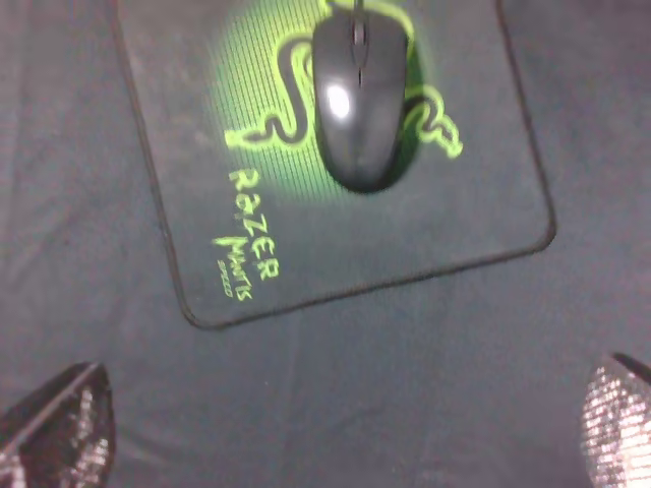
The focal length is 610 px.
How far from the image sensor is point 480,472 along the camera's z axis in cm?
38.5

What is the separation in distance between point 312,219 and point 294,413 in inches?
4.88

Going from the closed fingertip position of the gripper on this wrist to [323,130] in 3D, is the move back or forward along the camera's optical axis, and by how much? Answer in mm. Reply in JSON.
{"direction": "forward", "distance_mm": 252}

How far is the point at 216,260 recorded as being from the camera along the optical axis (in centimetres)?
39.3

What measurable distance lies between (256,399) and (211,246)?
0.102 metres

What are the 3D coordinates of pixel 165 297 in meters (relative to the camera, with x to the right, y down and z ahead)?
(-0.102, 0.031, 0.395)

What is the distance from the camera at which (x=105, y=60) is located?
15.88 inches

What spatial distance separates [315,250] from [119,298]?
130mm

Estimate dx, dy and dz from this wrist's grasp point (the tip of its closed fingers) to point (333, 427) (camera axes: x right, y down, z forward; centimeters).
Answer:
(0.1, 8.2, 26.8)

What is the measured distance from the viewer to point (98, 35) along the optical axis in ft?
1.326

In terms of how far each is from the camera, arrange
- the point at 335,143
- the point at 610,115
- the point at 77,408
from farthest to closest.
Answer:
the point at 610,115
the point at 335,143
the point at 77,408

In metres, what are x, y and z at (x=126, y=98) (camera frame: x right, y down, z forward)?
(-0.128, -0.098, 0.402)

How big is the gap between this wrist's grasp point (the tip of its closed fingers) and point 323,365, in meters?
0.275

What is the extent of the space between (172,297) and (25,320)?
0.310ft

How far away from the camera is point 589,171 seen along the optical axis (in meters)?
0.396

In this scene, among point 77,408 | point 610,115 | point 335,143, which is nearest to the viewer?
point 77,408

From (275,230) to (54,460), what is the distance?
0.995ft

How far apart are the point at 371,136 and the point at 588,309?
6.91 inches

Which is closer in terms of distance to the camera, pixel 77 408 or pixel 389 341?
pixel 77 408

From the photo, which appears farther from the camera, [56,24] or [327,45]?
[56,24]

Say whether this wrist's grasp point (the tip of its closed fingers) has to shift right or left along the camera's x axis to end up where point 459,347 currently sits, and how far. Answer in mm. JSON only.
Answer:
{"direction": "right", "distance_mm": 82}

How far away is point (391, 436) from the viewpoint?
0.387 metres

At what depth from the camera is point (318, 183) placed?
39.4cm

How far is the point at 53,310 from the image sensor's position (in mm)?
397

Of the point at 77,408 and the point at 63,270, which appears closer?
the point at 77,408

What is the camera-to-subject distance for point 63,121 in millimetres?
403

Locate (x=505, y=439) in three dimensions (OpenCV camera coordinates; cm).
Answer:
(11.3, 11.9, 38.6)
